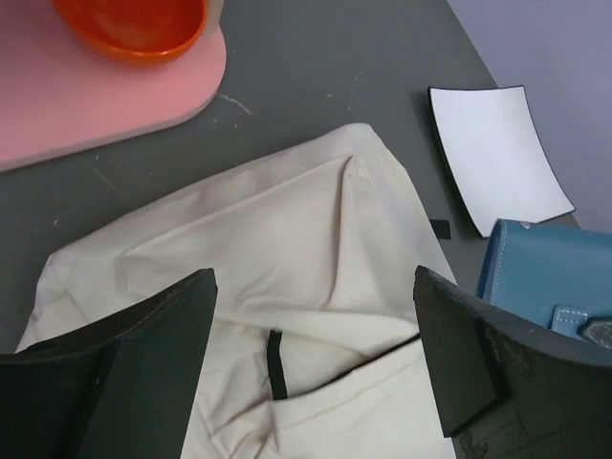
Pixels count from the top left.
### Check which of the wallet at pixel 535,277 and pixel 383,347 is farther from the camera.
Pixel 383,347.

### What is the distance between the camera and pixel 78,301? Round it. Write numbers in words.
Twenty-five centimetres.

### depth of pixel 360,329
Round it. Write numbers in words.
Twenty-nine centimetres.

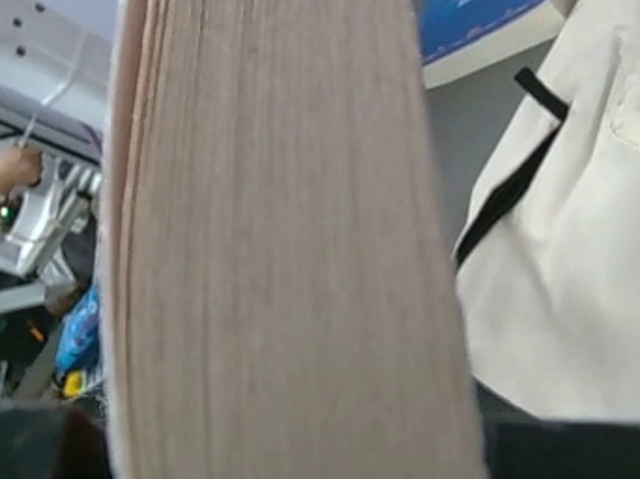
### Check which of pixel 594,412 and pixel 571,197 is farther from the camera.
Pixel 571,197.

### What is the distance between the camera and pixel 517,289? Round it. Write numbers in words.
Forty-one centimetres.

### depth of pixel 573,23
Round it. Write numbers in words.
Forty-six centimetres.

